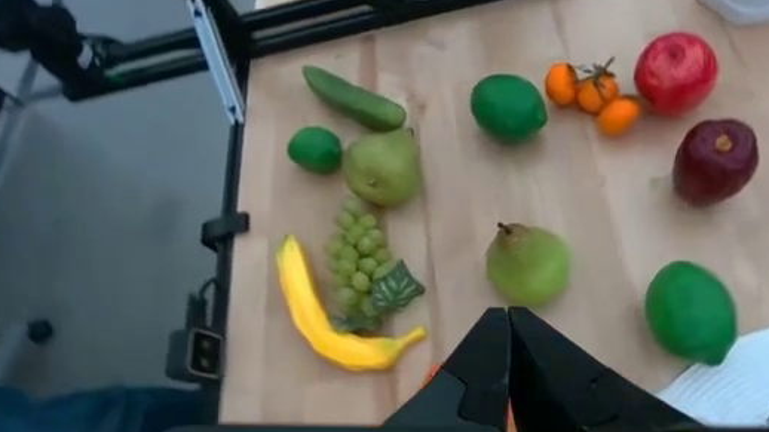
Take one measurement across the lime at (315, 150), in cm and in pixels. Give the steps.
True size ≈ 5.2 cm
Edges: (315, 126), (315, 172)
Size in the image = 172 - 126 = 46 px
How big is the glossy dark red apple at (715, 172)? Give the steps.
True size ≈ 7.3 cm
Edges: (715, 120), (715, 202)
Size in the image = 202 - 120 = 82 px
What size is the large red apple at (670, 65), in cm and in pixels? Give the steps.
True size ≈ 7.5 cm
Edges: (653, 42), (699, 102)
Size in the image = √((699 - 653)² + (102 - 42)²) = 76 px
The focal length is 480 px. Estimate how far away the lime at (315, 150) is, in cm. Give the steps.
Depth = focal length × true size / size in the image = 480 × 5.2 / 46 = 54.3 cm
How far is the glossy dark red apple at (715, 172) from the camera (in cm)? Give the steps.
Depth = focal length × true size / size in the image = 480 × 7.3 / 82 = 42.7 cm
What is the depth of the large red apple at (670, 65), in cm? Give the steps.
Depth = focal length × true size / size in the image = 480 × 7.5 / 76 = 47.4 cm
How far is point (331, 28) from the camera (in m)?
0.649
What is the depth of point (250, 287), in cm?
52.6
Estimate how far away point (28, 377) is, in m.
1.500
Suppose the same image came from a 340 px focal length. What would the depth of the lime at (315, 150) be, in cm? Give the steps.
Depth = focal length × true size / size in the image = 340 × 5.2 / 46 = 38.4 cm
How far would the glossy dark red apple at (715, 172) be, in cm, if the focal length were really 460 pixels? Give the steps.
Depth = focal length × true size / size in the image = 460 × 7.3 / 82 = 41.0 cm
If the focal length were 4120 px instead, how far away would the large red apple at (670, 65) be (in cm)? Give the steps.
Depth = focal length × true size / size in the image = 4120 × 7.5 / 76 = 406.6 cm
